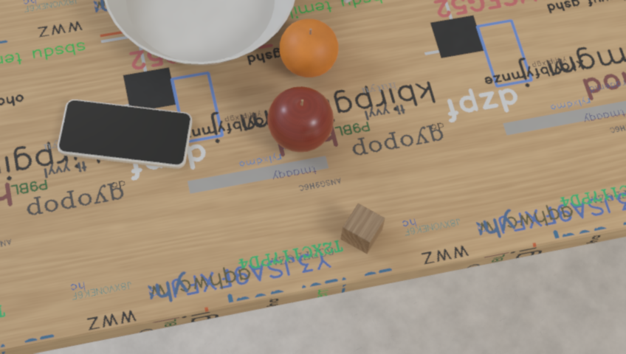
> Which one is less deep in the scene, the spot at pixel (296, 344) or the block at (362, 228)?
block at (362, 228)
> Which is closer to the camera if you compare the phone at (125, 133) and the spot at pixel (510, 285)?
phone at (125, 133)
> For this image, determine the depth of the spot at pixel (246, 273). Report lengths in meters. No need to be exact. Digits only.
1.6
> How far into the scene is the spot at pixel (129, 92), counting from the camera in meters? No need to be exact. Digits only.
1.7
> At what distance from the camera does the spot at pixel (148, 110) appear in meters? No need to be exact. Digits only.
1.7
> How far away from the viewer does the spot at pixel (564, 10) sit in meters? No need to be exact. Digits only.
1.8
> How far does the spot at pixel (87, 148) lie from the point of view of this shot in meters? No need to be exact. Digits only.
1.7
